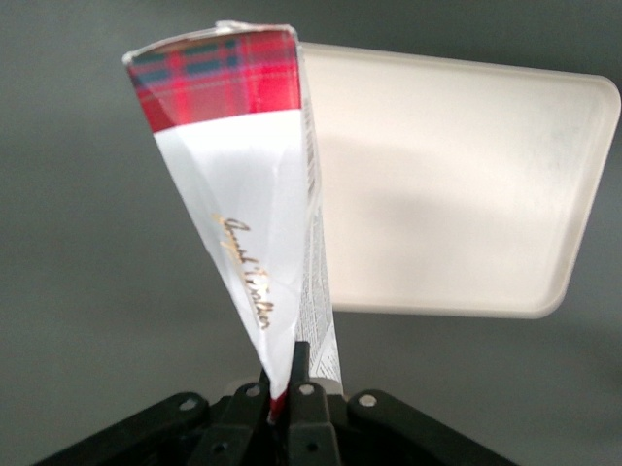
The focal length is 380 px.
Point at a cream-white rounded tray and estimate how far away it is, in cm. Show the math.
Location: (463, 165)
Edge pixels: (434, 313), (463, 61)
Size in the image = √((463 − 434)² + (313 − 61)²) = 254 px
Real size ≈ 27.1 cm
Depth = focal length × real size / size in the image = 380 × 27.1 / 254 = 40.5 cm
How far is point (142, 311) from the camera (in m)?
0.419
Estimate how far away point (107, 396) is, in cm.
44.7
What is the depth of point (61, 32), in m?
0.338
